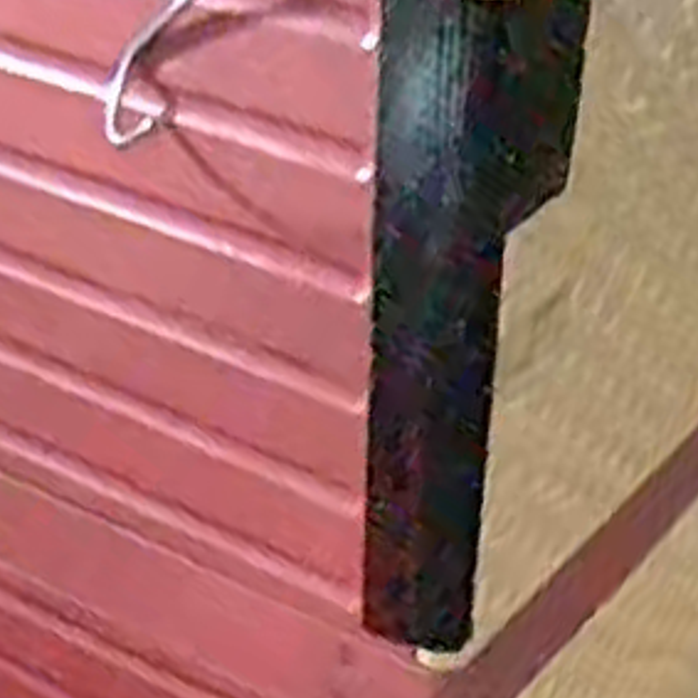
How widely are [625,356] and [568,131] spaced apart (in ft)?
0.46

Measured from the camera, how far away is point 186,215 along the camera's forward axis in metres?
0.91

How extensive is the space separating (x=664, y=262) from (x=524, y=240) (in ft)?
0.43

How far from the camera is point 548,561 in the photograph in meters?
0.60

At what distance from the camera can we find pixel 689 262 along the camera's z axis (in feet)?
2.02

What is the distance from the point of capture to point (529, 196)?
475 millimetres

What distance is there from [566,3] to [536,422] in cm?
15.2

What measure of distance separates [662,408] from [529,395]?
0.470 ft

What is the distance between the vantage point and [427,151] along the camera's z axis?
463mm

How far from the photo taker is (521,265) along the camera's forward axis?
487 mm

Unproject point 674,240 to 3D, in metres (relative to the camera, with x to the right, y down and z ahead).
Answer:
(0.127, -0.042, 0.598)

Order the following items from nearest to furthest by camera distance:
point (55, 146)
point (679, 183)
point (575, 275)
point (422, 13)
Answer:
point (422, 13), point (575, 275), point (679, 183), point (55, 146)

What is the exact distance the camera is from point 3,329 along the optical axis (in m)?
0.83

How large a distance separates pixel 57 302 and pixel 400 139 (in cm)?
42.7

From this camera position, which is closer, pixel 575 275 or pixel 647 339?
pixel 575 275

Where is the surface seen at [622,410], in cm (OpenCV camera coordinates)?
(11.0, 2.5, 61.3)

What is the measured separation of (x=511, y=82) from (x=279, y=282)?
50.5 centimetres

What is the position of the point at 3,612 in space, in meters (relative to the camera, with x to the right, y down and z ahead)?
(-0.193, 0.148, 0.871)

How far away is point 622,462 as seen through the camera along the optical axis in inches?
24.94

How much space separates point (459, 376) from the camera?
19.82 inches

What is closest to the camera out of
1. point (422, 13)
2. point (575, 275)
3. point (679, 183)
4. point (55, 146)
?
point (422, 13)

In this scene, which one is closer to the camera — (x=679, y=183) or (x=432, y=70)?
(x=432, y=70)

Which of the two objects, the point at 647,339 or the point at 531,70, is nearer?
the point at 531,70
